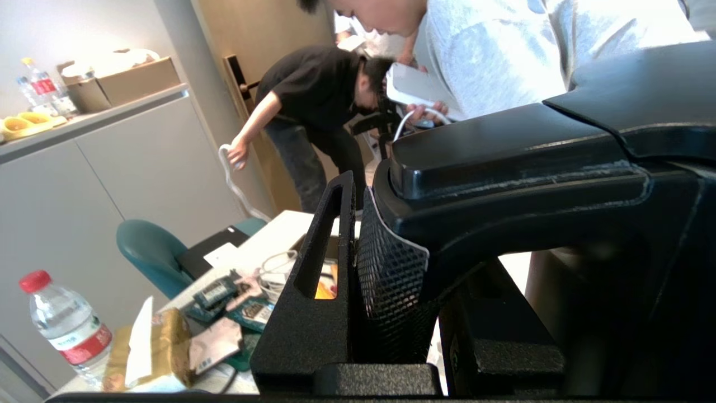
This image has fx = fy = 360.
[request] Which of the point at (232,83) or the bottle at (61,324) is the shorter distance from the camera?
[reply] the bottle at (61,324)
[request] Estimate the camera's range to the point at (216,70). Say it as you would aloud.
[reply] one hundred ninety-six centimetres
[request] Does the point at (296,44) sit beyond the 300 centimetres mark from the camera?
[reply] nope
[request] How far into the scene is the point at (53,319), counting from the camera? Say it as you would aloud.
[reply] fifty-three centimetres
